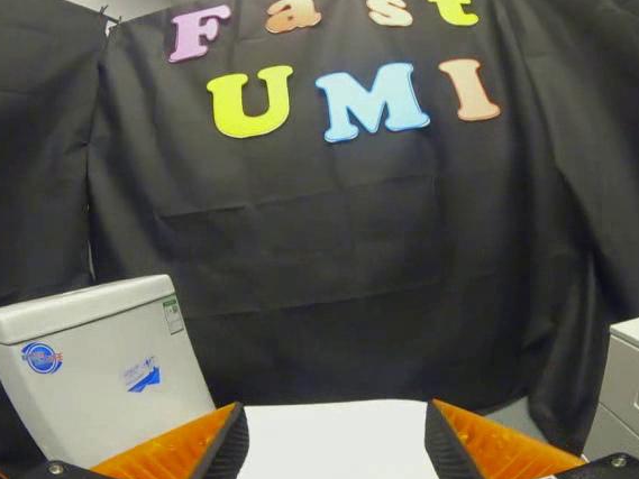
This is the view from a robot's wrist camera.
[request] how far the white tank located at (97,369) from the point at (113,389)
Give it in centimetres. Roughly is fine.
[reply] The distance is about 4 cm.
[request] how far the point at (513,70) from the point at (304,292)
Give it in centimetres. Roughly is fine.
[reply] The distance is about 120 cm.
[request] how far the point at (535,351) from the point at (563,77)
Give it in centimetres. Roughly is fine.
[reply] The distance is about 109 cm.
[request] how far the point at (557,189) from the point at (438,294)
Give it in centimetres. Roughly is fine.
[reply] The distance is about 57 cm.
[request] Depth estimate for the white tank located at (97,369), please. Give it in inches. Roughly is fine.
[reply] Maybe 16 in.
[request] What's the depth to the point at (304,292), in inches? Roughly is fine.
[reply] The point at (304,292) sits about 45 in away.
